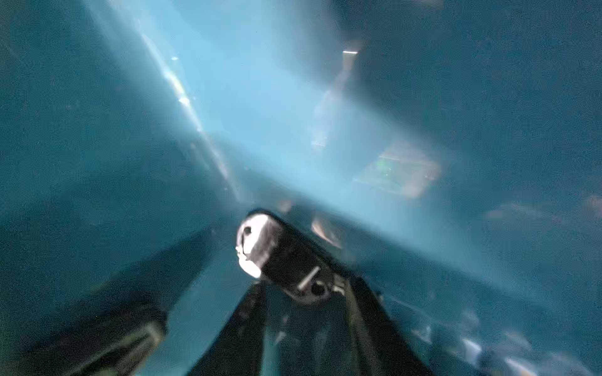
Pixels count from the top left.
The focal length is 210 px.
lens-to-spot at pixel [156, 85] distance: 6.1 centimetres
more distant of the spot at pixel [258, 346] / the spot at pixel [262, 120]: the spot at pixel [258, 346]
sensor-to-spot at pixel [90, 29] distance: 5.0 centimetres
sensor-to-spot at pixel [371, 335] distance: 6.8 centimetres
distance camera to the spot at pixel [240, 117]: 6.6 centimetres
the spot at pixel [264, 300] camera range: 9.7 centimetres
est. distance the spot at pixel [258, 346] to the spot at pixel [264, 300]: 1.6 centimetres
